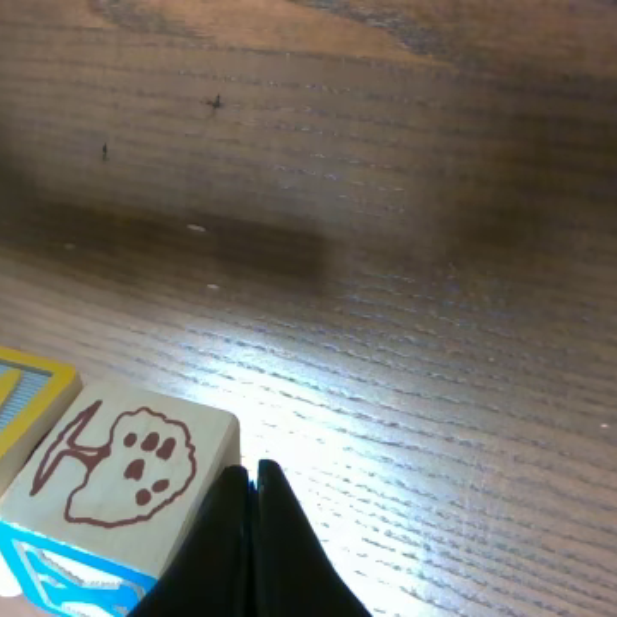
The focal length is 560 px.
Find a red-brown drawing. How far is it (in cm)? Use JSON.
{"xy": [143, 463], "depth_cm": 9.2}
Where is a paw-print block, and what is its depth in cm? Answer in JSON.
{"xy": [96, 508], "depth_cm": 8.7}
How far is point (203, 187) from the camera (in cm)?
15.9
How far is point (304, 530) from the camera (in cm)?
7.0
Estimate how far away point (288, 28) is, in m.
0.146
